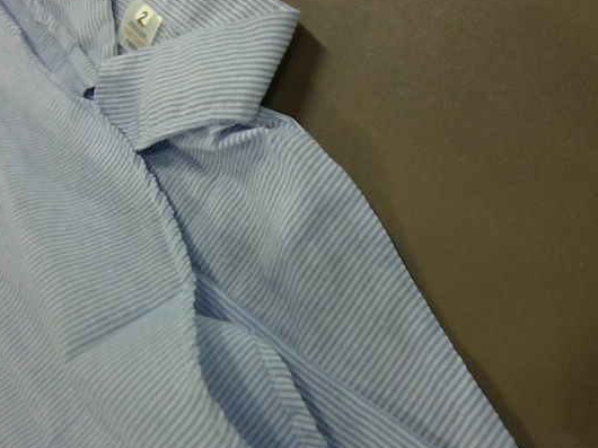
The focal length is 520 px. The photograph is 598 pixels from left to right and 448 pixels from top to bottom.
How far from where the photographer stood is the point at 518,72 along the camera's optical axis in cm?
16.8

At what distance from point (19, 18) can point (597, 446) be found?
32.6 cm

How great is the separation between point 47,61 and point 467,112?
0.22 m

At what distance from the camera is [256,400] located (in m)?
0.18

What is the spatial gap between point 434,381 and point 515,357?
0.087ft

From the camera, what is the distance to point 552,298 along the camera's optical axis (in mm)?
157

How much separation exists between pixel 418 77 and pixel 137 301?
135 millimetres

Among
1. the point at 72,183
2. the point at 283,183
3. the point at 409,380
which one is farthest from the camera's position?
the point at 72,183

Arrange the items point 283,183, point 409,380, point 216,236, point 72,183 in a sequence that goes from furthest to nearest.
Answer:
point 72,183 → point 216,236 → point 283,183 → point 409,380

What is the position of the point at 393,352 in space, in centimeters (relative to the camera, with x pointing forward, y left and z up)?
(17.6, -3.2, -4.4)

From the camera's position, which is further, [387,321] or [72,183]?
[72,183]

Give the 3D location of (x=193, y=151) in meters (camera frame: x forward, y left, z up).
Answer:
(0.229, 0.046, 0.032)

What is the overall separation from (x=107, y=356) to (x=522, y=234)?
0.15 metres

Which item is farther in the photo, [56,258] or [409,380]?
[56,258]

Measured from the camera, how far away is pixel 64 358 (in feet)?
0.66

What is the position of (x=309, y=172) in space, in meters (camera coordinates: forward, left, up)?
(0.190, -0.004, 0.019)

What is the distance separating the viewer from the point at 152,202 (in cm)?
22.8

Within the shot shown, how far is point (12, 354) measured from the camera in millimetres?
260

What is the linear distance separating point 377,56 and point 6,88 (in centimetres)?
21.2

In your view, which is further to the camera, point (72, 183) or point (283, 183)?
point (72, 183)

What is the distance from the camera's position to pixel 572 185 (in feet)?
0.52

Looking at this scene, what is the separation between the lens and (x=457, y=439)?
0.538 feet

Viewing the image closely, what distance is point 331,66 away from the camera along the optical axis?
202 millimetres
